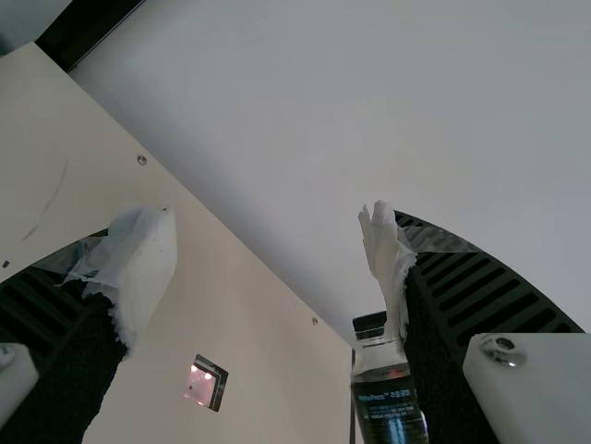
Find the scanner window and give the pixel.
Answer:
[206, 382]

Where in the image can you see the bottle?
[389, 401]

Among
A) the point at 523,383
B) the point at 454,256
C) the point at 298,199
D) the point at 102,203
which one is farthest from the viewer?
the point at 298,199

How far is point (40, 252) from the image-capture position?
0.346 meters

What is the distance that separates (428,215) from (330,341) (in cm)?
33.9

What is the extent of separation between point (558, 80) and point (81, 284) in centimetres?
51.5

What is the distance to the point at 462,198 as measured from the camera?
53.5cm

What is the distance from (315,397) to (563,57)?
61.2cm

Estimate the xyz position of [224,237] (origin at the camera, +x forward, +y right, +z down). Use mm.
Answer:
(574, -113, 34)

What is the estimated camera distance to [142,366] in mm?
395

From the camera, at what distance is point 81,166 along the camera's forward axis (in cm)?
40.8

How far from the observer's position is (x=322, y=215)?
23.63 inches

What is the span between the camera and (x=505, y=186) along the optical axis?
51.0cm

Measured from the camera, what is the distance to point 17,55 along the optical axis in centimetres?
38.9

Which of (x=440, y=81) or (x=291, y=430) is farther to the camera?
(x=291, y=430)

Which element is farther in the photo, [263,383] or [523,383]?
[263,383]

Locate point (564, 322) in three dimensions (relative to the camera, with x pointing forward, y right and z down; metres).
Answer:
(0.077, 0.058, 0.023)

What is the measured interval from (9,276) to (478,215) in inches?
23.13

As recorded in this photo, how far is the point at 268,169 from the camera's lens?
1.806ft
